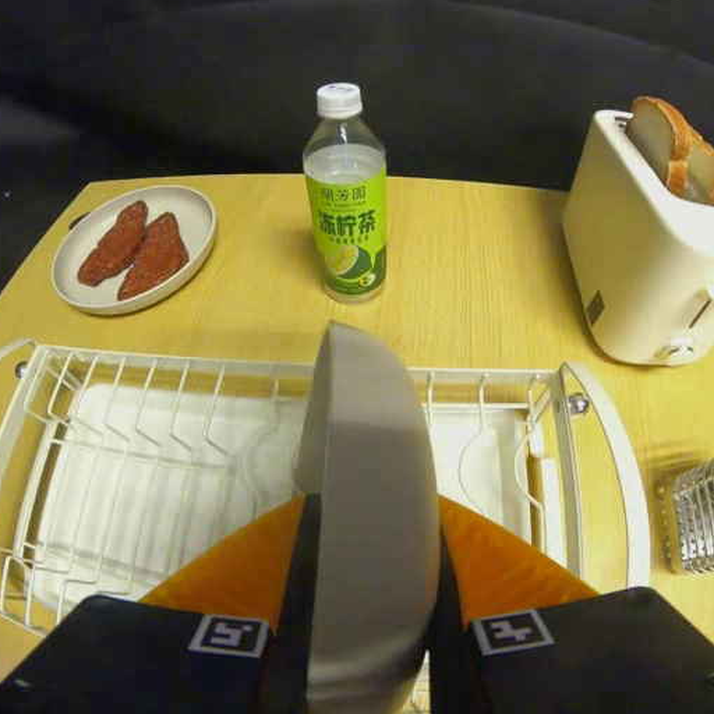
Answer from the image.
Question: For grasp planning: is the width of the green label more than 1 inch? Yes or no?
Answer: yes

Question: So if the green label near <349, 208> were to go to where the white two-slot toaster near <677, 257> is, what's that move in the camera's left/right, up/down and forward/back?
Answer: 8.5 inches to the right, 1.7 inches down, 2.7 inches back

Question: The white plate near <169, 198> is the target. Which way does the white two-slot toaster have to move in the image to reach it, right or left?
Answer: left

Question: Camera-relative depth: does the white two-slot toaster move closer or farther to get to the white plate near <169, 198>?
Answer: farther

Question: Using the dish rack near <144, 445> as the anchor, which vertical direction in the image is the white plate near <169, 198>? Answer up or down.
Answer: up

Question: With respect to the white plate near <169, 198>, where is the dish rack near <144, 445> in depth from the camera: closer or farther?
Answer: closer

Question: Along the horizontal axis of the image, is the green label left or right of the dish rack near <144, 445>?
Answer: right

